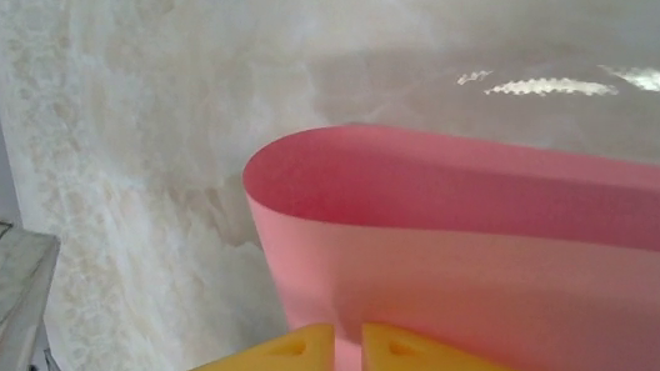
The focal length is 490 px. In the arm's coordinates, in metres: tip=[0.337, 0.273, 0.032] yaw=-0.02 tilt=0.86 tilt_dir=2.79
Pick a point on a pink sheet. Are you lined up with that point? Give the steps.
Pink sheet: at (586, 272)
Going straight down, the gripper lands at: (350, 345)
Error right in the image ≈ 0.039 m
Error up in the image ≈ 0.024 m
Image right, in the arm's axes = (cos(yaw), sin(yaw)) = (cos(-0.02), sin(-0.02)) = (1.000, -0.020)
Image up, in the arm's axes = (-sin(yaw), cos(yaw)) = (0.020, 1.000)
Move = error right × image right + error up × image up = 0.039 × (1.000, -0.020) + 0.024 × (0.020, 1.000) = (0.039, 0.023) m
Target = tip + move = (0.337, 0.273) + (0.039, 0.023) = (0.376, 0.296) m
Distance to move = √(0.039² + 0.023²) = 0.045 m
Lined up (within 0.02 m)? 0.045 ≥ 0.02, so no
